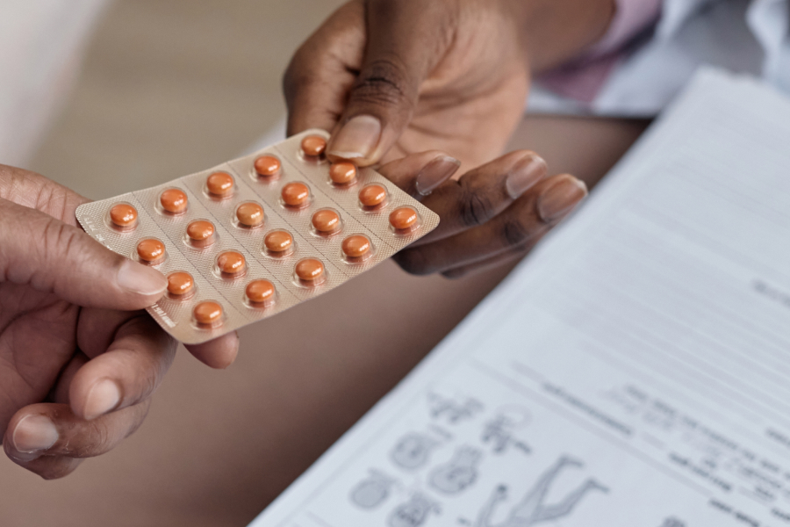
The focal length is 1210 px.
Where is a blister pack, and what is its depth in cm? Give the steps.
Location: (256, 235)
Opposite edges: (95, 239), (432, 212)
Span in the image = √((432 - 95)² + (239 - 212)²) = 338 px
True span ≈ 10.0 cm
Depth = focal length × true span / span in the image = 1210 × 10.0 / 338 = 35.8 cm
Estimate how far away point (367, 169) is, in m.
0.383
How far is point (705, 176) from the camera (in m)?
0.467
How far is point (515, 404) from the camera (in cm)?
38.9
